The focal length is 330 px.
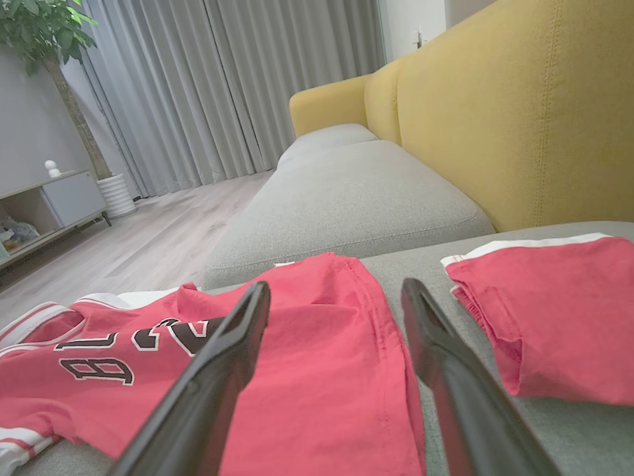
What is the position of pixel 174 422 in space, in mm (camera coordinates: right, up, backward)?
(-30, -39, -67)

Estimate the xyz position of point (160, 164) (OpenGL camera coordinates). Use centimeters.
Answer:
(-171.3, 80.3, -371.2)

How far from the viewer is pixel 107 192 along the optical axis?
300.0 cm

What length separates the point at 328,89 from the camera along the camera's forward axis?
263.1cm

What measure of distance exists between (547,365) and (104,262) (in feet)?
7.420

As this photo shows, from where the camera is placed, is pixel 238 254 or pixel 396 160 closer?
pixel 238 254

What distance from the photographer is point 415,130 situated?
46.85 inches

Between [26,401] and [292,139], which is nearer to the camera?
[26,401]

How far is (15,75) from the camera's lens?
2642 mm

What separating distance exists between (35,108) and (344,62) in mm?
2711

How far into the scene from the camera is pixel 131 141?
11.915ft

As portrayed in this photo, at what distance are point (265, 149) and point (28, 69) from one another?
204.4 centimetres

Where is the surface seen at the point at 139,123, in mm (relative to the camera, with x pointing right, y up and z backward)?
(-1868, 1192, -3575)

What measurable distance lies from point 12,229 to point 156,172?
170.6cm

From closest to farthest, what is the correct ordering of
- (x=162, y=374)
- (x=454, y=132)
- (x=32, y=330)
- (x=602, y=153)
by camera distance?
(x=162, y=374)
(x=32, y=330)
(x=602, y=153)
(x=454, y=132)

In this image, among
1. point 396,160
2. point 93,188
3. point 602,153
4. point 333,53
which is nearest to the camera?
point 602,153

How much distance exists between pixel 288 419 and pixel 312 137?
224.6cm

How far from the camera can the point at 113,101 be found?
11.492 feet

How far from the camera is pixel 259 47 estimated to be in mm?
3290

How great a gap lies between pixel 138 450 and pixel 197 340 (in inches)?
8.36

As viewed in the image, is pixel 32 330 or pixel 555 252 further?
pixel 32 330

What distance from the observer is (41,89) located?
9.404 ft

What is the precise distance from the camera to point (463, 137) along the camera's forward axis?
27.89 inches
